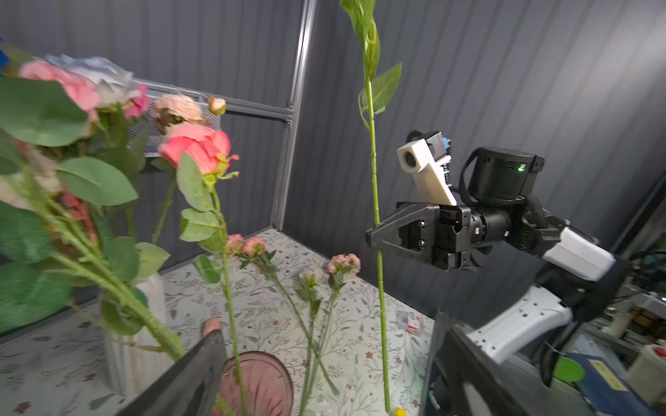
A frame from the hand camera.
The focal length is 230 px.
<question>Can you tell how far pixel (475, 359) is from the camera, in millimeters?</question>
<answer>Estimated at 74 mm.</answer>
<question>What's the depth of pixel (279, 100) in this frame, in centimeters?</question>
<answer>The camera is 85 cm from pixel (279, 100).</answer>
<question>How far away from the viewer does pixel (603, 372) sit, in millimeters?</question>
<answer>About 667 mm from the camera.</answer>
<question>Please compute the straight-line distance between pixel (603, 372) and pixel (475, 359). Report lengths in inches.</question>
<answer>Looks like 40 in.</answer>
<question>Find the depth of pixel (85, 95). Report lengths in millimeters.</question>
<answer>It's 237 mm away.</answer>
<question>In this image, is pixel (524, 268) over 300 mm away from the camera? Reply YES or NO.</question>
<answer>YES</answer>
